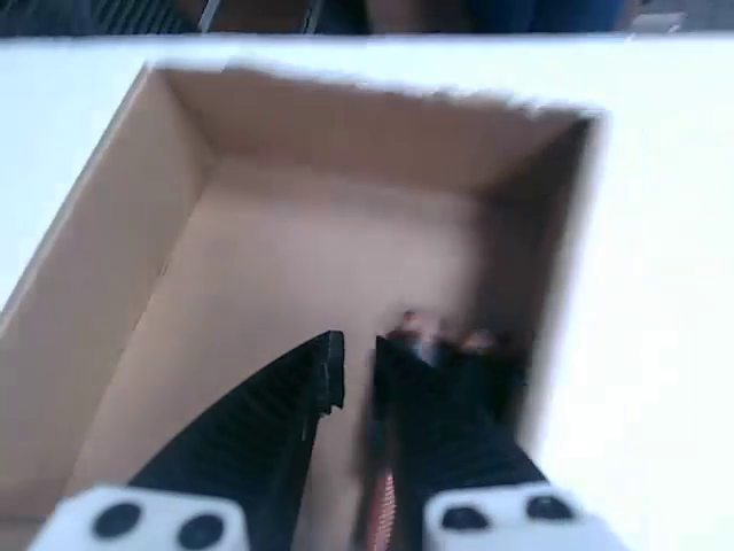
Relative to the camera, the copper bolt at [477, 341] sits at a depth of 18 cm.
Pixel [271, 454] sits 9 cm from the camera.
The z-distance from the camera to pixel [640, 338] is 18 cm.
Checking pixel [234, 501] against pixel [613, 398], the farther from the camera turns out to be pixel [613, 398].
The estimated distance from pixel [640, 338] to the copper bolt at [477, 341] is 6 cm.
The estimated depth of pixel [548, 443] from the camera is 17 cm.
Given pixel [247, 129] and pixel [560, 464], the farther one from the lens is pixel [247, 129].
